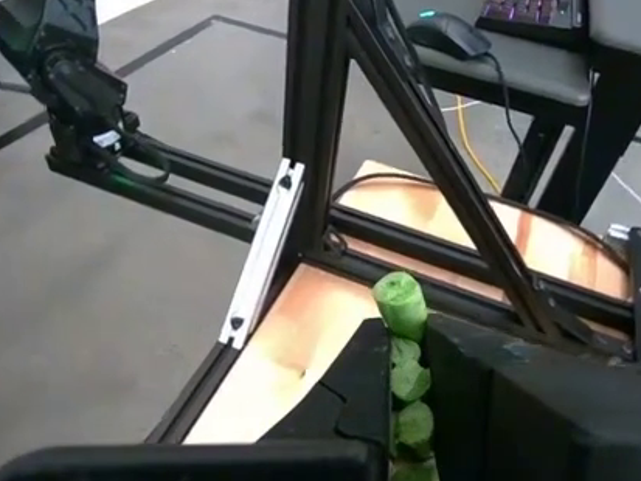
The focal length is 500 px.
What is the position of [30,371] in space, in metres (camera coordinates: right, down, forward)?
(-0.713, 0.324, 1.270)

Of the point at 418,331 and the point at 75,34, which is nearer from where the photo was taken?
the point at 418,331

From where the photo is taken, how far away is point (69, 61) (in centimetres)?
43.6

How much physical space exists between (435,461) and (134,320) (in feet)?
4.700

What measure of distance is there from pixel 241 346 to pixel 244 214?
138 mm

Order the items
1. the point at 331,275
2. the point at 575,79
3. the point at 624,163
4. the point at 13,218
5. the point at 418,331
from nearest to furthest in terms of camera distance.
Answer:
the point at 418,331, the point at 331,275, the point at 575,79, the point at 13,218, the point at 624,163

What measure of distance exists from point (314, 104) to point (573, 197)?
0.549m

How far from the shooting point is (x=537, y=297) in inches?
15.21

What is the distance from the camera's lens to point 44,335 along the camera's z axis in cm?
135.0

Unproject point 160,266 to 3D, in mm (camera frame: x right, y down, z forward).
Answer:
(-478, 78, 1545)

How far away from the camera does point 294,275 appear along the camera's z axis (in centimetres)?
45.7

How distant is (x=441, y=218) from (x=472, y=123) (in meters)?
1.944

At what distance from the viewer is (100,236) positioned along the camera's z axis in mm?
1625

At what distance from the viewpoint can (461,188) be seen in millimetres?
353

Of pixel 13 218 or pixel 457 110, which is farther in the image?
pixel 457 110

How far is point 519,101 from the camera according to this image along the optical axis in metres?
0.672

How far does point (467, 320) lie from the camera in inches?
16.71

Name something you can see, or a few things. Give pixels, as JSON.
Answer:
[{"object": "green bean", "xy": [399, 359]}]
